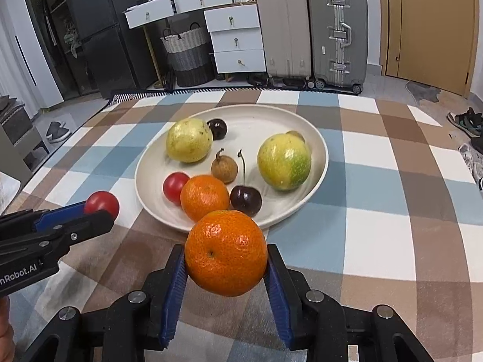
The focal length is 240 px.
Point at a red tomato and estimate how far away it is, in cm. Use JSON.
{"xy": [173, 186], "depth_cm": 21.3}
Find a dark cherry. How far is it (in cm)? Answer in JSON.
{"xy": [218, 128], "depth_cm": 28.1}
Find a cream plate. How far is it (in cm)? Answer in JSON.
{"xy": [251, 124], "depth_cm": 29.8}
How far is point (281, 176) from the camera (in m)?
0.189
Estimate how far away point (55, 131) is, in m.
1.610
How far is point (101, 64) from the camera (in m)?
1.706
